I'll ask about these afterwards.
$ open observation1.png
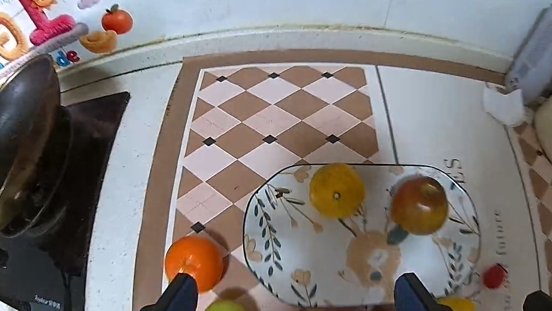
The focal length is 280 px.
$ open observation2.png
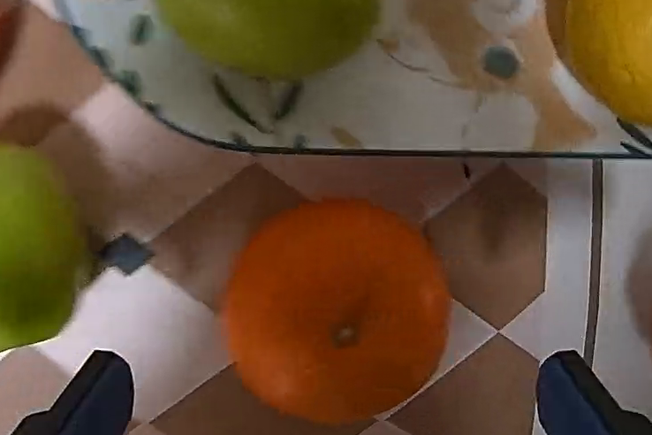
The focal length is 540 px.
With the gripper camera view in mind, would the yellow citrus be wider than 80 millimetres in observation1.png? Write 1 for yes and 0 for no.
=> 0
